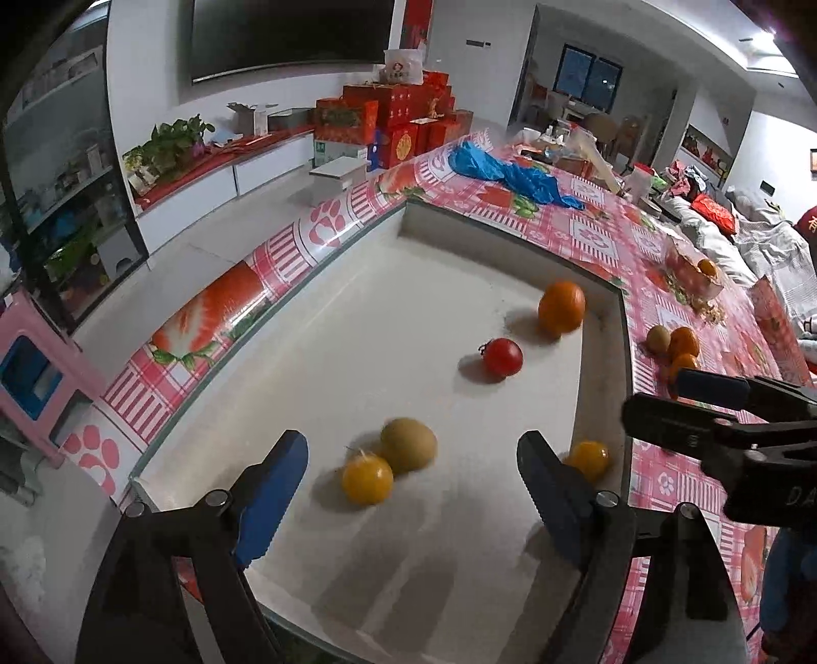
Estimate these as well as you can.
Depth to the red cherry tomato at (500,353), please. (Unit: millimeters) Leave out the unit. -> 178
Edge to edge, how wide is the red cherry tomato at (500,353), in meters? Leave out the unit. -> 0.024
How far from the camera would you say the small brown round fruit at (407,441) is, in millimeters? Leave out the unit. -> 130
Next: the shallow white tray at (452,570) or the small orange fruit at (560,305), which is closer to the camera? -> shallow white tray
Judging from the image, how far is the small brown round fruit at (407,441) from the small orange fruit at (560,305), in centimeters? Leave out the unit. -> 14.4
